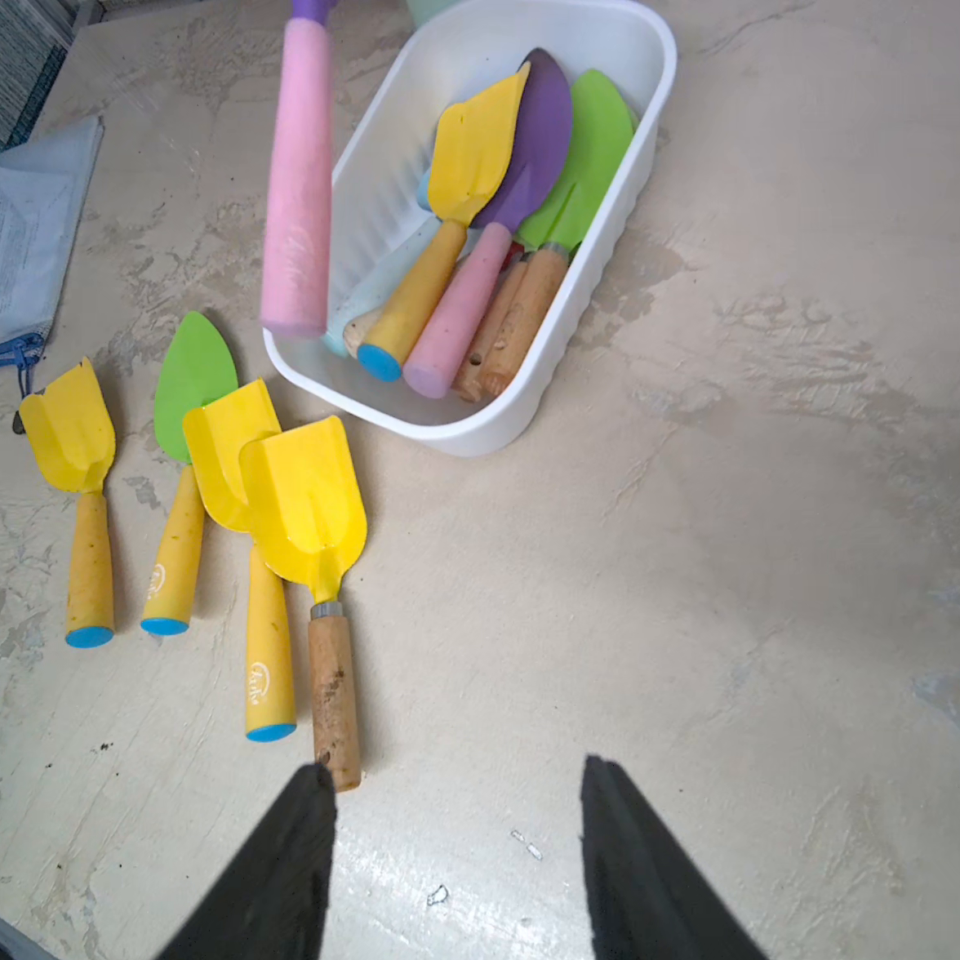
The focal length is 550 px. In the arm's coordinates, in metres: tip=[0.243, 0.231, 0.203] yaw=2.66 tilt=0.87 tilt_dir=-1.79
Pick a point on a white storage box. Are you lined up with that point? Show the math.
White storage box: pixel (476, 42)
Going straight down, the gripper lands at: (571, 743)
Offset right in the picture ~ -0.029 m
Offset up in the picture ~ 0.390 m
Picture right, in the arm's axes = (cos(yaw), sin(yaw)) = (cos(2.66), sin(2.66)) = (-0.886, 0.463)
Picture up, in the arm's axes = (-sin(yaw), cos(yaw)) = (-0.463, -0.886)
Move = offset right * picture right + offset up * picture up = -0.029 * (-0.886, 0.463) + 0.390 * (-0.463, -0.886) = (-0.155, -0.359) m
New position = tip + move = (0.243, 0.231) + (-0.155, -0.359) = (0.088, -0.128) m
Distance to move = sqrt((-0.155)**2 + (-0.359)**2) = 0.391 m
Lined up (within 0.02 m)? 0.391 >= 0.02, so no
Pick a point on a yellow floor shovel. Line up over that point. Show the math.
Yellow floor shovel: pixel (68, 423)
Going straight down, the gripper lands at: (571, 743)
Offset right in the picture ~ -0.352 m
Offset up in the picture ~ 0.196 m
Picture right, in the arm's axes = (cos(yaw), sin(yaw)) = (cos(2.66), sin(2.66)) = (-0.886, 0.463)
Picture up, in the arm's axes = (-sin(yaw), cos(yaw)) = (-0.463, -0.886)
Move = offset right * picture right + offset up * picture up = -0.352 * (-0.886, 0.463) + 0.196 * (-0.463, -0.886) = (0.221, -0.337) m
New position = tip + move = (0.243, 0.231) + (0.221, -0.337) = (0.464, -0.106) m
Distance to move = sqrt(0.221**2 + (-0.337)**2) = 0.403 m
Already lined up (within 0.02 m)? 0.403 >= 0.02, so no
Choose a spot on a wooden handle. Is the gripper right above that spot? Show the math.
Wooden handle: pixel (547, 267)
Going straight down, the gripper lands at: (571, 743)
Offset right in the picture ~ 0.007 m (measured parallel to the ground, though from here the point appears left of the landing spot)
Offset up in the picture ~ 0.219 m
Picture right, in the arm's axes = (cos(yaw), sin(yaw)) = (cos(2.66), sin(2.66)) = (-0.886, 0.463)
Picture up, in the arm's axes = (-sin(yaw), cos(yaw)) = (-0.463, -0.886)
Move = offset right * picture right + offset up * picture up = 0.007 * (-0.886, 0.463) + 0.219 * (-0.463, -0.886) = (-0.108, -0.191) m
New position = tip + move = (0.243, 0.231) + (-0.108, -0.191) = (0.135, 0.040) m
Distance to move = sqrt((-0.108)**2 + (-0.191)**2) = 0.219 m
Lined up (within 0.02 m)? 0.219 >= 0.02, so no
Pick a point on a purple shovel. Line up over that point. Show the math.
Purple shovel: pixel (541, 140)
Going straight down, the gripper lands at: (571, 743)
Offset right in the picture ~ 0.009 m (measured parallel to the ground, though from here the point appears left of the landing spot)
Offset up in the picture ~ 0.298 m
Picture right, in the arm's axes = (cos(yaw), sin(yaw)) = (cos(2.66), sin(2.66)) = (-0.886, 0.463)
Picture up, in the arm's axes = (-sin(yaw), cos(yaw)) = (-0.463, -0.886)
Move = offset right * picture right + offset up * picture up = 0.009 * (-0.886, 0.463) + 0.298 * (-0.463, -0.886) = (-0.146, -0.260) m
New position = tip + move = (0.243, 0.231) + (-0.146, -0.260) = (0.097, -0.029) m
Distance to move = sqrt((-0.146)**2 + (-0.260)**2) = 0.298 m
Already lined up (within 0.02 m)? 0.298 >= 0.02, so no
